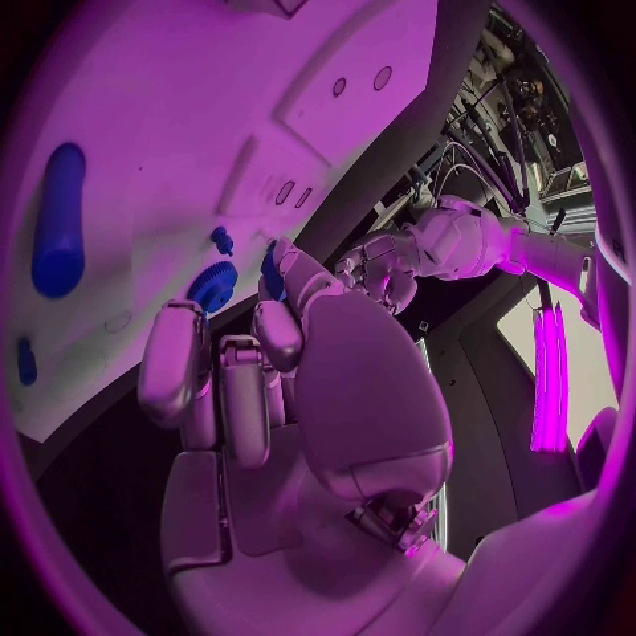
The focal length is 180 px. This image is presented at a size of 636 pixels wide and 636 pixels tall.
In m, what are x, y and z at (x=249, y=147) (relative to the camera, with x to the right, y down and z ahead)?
(-0.040, -0.086, 0.089)

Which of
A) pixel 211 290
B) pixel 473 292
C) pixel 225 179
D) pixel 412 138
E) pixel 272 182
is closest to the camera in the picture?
pixel 225 179

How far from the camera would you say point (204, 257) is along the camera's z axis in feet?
0.457

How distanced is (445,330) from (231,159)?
3199mm

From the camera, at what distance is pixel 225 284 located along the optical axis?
6.88 inches

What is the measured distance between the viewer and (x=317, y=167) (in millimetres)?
156

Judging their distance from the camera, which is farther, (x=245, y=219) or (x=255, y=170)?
(x=245, y=219)

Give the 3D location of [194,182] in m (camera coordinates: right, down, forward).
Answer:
(-0.069, -0.064, 0.079)

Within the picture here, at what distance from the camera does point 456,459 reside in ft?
3.485

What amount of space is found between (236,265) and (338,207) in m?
0.223

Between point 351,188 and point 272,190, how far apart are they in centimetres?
21.3

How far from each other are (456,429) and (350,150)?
2001mm

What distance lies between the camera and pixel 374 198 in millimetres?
468

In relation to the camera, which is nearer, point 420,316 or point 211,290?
point 211,290

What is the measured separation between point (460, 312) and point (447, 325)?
0.309m

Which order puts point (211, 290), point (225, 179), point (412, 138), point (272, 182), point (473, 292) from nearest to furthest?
point (225, 179), point (272, 182), point (211, 290), point (412, 138), point (473, 292)

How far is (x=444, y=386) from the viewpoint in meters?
1.741

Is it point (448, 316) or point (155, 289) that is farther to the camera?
point (448, 316)

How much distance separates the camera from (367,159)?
22.6cm

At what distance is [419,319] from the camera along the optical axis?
2.669 metres

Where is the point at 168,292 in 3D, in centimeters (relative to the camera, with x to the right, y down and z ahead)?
(-12.6, -1.8, 12.6)

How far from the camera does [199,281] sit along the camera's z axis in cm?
15.0

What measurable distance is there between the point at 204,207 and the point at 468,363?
2549 millimetres
